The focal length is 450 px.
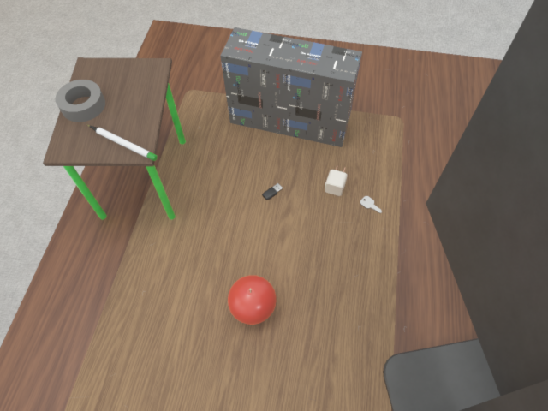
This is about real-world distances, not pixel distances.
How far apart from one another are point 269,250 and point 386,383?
0.242 metres

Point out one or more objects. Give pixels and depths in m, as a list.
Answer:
- plug (336,181): 0.702 m
- pen (124,143): 0.560 m

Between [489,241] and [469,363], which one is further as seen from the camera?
[469,363]

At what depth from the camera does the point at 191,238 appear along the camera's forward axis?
2.255 ft

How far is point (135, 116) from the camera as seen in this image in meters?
0.592

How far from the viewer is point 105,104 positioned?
1.979 ft

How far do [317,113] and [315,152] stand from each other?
75 mm

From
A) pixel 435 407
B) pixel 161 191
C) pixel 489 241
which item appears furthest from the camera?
pixel 161 191

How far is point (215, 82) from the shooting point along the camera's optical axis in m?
0.851

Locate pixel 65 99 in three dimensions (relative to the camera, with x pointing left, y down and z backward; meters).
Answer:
(0.263, -0.134, -0.583)

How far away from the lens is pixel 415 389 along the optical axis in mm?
564

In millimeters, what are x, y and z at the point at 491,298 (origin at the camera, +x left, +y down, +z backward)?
(-213, 91, -437)

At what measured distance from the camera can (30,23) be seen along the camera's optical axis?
86.23 inches

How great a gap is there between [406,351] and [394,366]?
32 mm

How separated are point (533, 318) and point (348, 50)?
17.93 inches

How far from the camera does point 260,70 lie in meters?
0.673

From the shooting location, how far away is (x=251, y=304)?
57.6cm
